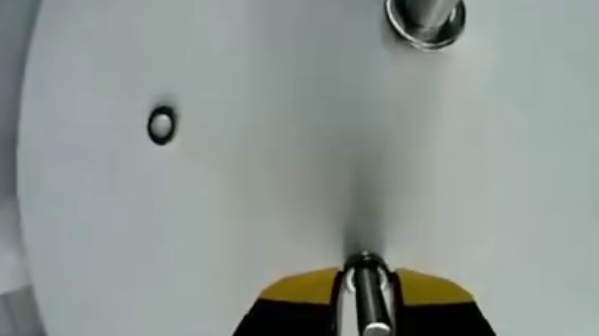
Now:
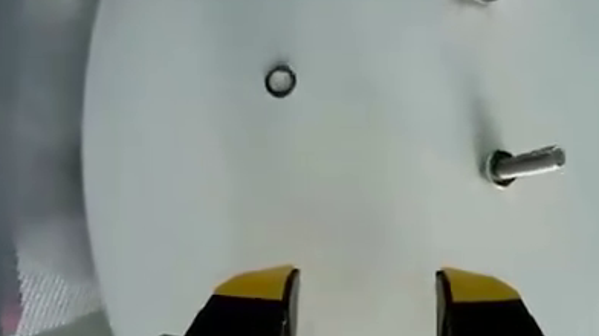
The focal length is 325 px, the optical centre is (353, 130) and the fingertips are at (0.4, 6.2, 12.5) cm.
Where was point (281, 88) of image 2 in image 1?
[161, 133]
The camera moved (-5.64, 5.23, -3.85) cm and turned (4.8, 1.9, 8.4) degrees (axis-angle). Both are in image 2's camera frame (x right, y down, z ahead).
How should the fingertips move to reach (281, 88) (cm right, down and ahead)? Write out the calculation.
Same point in image 1: (161, 133)
Lens distortion: too large to triangulate
Estimated depth: about 17.5 cm
Right of the camera = (x - centre x) * depth / focal length = (281 - 353) * 17.5 / 325 = -3.9 cm
Down from the camera = (y - centre y) * depth / focal length = (88 - 130) * 17.5 / 325 = -2.3 cm
From the fingertips = (right, down, depth) - fingertips = (-3.9, -2.3, 17.5) - (0.4, 6.2, 12.5) = (-4.3, -8.5, 5.0) cm
Is that point where the fingertips would close? no
